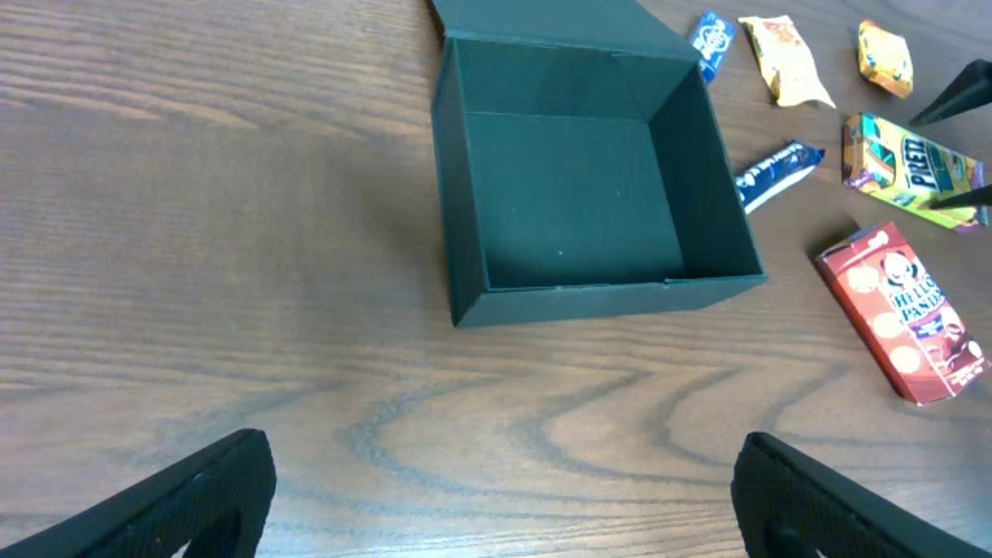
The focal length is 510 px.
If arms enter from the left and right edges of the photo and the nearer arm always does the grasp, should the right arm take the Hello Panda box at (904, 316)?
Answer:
Yes
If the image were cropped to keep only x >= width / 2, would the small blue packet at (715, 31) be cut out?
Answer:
No
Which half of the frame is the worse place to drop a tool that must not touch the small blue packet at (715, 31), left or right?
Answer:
Right
